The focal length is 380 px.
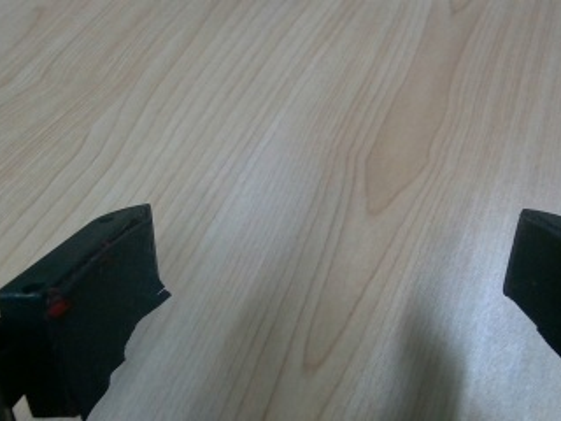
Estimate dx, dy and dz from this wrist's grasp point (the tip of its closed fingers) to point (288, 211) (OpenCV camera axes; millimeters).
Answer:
(-11, -7, 31)

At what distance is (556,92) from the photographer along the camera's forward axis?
0.520ft

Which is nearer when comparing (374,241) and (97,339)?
(97,339)

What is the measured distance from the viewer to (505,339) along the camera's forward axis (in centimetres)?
11.3

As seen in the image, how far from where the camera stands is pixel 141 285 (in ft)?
0.28

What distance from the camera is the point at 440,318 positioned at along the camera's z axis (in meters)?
0.12

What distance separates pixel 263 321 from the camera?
124 mm

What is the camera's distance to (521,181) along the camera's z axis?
5.49 inches

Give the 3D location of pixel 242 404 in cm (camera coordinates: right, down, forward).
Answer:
(-1.1, 5.8, 11.3)

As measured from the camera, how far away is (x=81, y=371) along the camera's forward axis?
67 millimetres

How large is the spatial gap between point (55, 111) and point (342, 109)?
0.14 meters

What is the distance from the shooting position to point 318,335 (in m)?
0.12

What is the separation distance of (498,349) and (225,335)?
8.5 cm

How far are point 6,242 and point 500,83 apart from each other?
21.5cm

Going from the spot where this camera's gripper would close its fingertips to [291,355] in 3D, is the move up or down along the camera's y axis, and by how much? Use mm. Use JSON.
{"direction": "down", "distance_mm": 37}

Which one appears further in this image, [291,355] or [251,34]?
[251,34]

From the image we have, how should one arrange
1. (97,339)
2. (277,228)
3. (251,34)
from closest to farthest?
(97,339)
(277,228)
(251,34)

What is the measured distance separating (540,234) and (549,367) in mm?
58

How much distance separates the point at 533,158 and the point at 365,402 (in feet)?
0.37

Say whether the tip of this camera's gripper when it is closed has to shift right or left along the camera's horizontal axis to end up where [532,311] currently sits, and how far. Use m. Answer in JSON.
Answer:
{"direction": "right", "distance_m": 0.041}

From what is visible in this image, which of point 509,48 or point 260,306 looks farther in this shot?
point 509,48

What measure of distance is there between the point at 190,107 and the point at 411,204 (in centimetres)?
10.6

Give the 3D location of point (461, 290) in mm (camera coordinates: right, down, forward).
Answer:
(60, 26, 122)

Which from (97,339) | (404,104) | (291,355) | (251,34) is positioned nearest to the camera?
(97,339)

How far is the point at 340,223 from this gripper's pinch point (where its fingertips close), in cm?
2.7

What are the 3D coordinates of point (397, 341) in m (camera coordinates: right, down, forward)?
(0.036, 0.041, 0.117)

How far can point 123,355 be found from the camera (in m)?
0.08
